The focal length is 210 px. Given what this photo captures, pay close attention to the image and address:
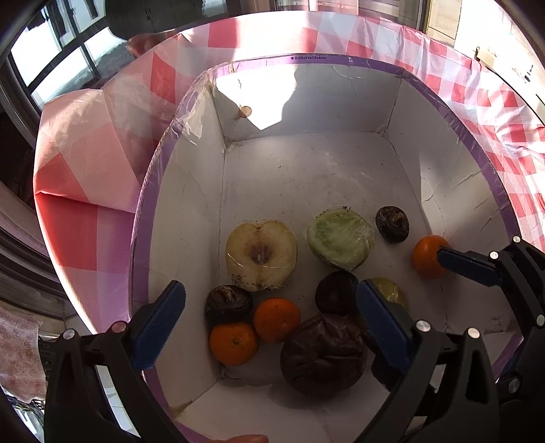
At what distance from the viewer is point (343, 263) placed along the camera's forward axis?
158mm

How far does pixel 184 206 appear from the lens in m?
0.155

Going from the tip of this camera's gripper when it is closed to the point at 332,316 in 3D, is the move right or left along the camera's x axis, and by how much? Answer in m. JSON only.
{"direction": "right", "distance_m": 0.044}

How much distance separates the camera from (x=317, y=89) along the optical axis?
216 mm

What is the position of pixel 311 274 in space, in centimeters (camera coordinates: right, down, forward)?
(3.8, 4.7, 19.4)

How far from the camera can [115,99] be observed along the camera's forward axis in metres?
0.101

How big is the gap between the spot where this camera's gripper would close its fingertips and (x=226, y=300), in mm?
52

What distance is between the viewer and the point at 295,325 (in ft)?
0.493

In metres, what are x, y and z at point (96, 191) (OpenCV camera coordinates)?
(-0.098, -0.019, 0.087)

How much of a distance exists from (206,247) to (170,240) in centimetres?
5.7

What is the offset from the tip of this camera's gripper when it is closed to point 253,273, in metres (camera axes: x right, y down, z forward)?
(-0.015, 0.006, 0.040)

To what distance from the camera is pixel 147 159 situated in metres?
0.150

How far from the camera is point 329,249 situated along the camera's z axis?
0.543 feet

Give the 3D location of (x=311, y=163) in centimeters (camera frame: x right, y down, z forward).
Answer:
(5.0, -7.7, 25.2)

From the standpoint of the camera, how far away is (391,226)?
185mm

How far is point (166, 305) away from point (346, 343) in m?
0.111

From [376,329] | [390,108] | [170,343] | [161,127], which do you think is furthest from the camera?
[390,108]

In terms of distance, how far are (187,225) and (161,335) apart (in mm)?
96

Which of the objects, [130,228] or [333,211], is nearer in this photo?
[130,228]

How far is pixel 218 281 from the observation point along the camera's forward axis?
7.82 inches

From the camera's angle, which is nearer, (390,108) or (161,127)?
(161,127)

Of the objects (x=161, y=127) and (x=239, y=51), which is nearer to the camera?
(x=161, y=127)

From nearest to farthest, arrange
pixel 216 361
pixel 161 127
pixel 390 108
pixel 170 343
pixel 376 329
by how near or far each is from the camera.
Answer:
pixel 376 329
pixel 170 343
pixel 216 361
pixel 161 127
pixel 390 108

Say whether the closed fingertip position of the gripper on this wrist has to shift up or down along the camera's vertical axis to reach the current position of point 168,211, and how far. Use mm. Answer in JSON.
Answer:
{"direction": "up", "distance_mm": 44}

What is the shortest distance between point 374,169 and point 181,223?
23.1 centimetres

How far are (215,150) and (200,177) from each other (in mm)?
60

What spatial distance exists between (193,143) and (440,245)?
24.9 cm
